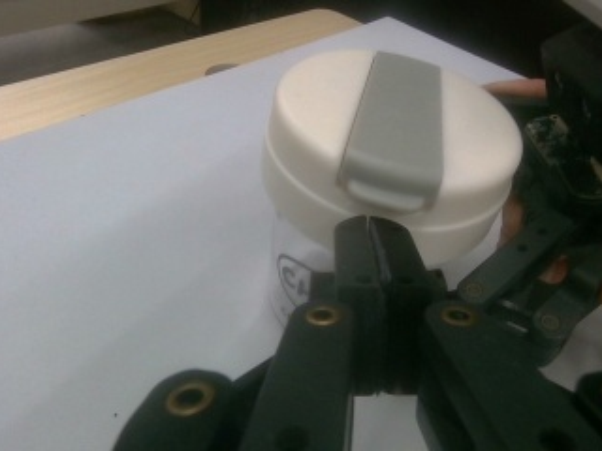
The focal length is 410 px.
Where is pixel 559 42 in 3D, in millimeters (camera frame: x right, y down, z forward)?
(83, -59, 125)

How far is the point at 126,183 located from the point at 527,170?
0.716ft

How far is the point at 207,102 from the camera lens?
328mm

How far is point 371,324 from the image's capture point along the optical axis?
76mm

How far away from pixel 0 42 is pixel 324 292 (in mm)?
2074

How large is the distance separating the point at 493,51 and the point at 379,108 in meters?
0.50

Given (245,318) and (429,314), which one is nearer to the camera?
(429,314)

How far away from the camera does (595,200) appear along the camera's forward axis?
0.12m

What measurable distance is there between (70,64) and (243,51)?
1.49 m

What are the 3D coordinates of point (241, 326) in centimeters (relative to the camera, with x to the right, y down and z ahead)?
(-2.8, 4.8, 19.8)

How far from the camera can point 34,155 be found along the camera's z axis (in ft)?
0.86

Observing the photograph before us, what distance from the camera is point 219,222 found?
24.2cm

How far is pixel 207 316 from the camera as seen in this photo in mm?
199

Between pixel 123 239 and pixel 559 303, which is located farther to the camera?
pixel 123 239

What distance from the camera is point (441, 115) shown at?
0.401 ft

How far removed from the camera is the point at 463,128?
0.396 ft

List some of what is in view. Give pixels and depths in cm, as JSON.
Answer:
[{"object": "white lid", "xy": [394, 132], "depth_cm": 11.1}]
